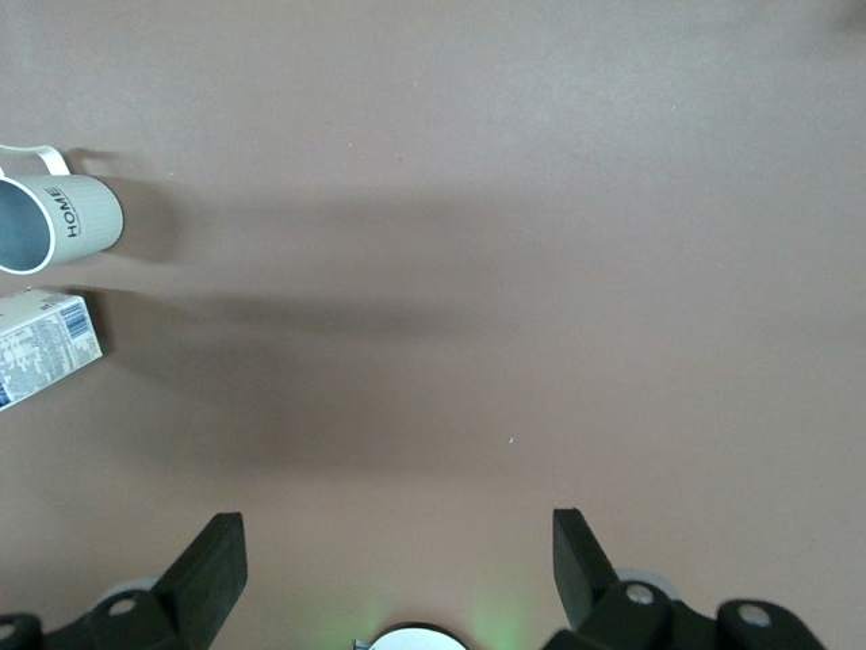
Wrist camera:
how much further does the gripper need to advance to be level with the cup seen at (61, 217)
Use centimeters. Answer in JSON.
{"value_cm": 30.3}
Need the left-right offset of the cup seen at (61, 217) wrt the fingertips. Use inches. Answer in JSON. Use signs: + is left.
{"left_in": 12.2}
